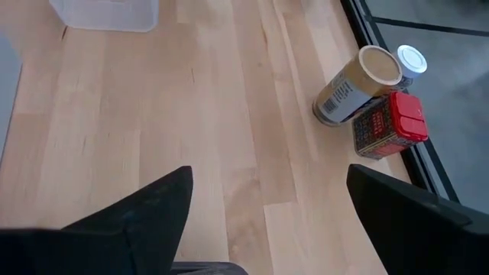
Q: Robot, how far up or down in your own frame do you need to shift to line up with the tan cylinder?
A: 0.024 metres up
Q: How far apart are the fingertips and the white lid?
A: 0.319 metres
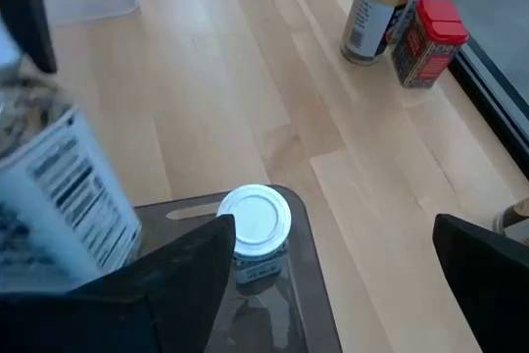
Q: How far apart are the fingertips and the white lid at (258, 206)?
A: 0.095 metres
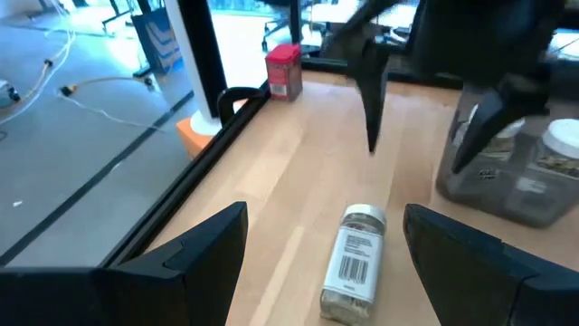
Q: How far apart are the fingertips and the white lid at (562, 134)?
A: 0.280 metres
